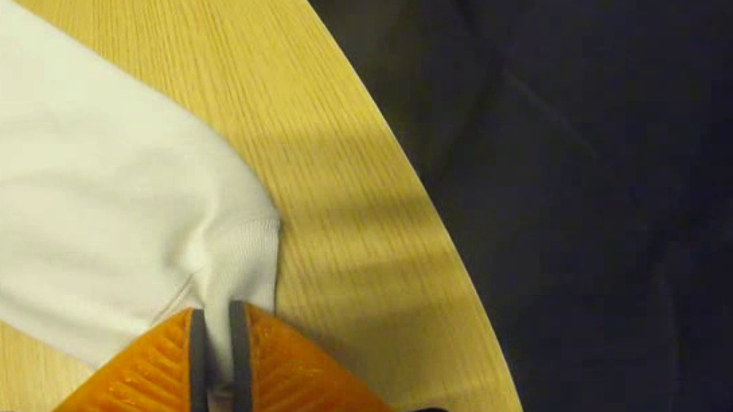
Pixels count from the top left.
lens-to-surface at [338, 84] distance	20.4 centimeters
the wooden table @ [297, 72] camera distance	20.2 centimeters
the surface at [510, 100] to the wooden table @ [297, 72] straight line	39.1 centimeters
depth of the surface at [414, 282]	17.2 centimeters
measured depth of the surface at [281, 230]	16.9 centimeters
